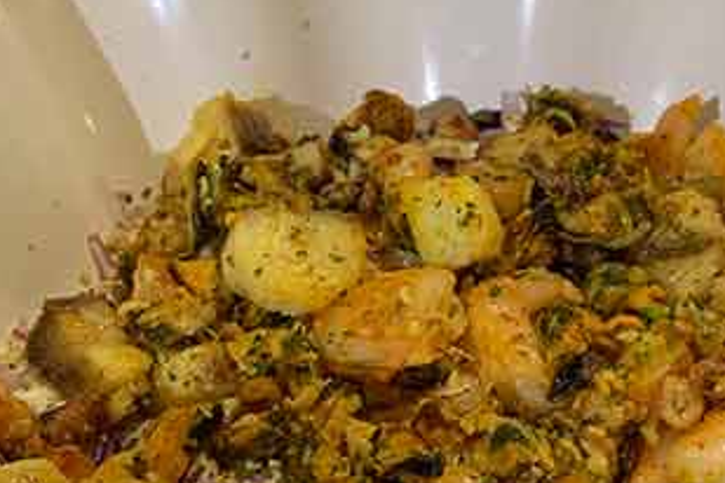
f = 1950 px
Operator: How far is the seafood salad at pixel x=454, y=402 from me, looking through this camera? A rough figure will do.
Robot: ~0.45 metres
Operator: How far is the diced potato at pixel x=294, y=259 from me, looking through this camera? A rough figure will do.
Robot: ~0.47 metres
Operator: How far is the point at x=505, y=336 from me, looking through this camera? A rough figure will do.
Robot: ~0.46 metres
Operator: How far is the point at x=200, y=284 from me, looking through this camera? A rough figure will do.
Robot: ~0.49 metres
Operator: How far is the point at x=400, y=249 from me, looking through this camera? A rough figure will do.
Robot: ~0.49 metres
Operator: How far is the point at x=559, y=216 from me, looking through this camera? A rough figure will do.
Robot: ~0.50 metres
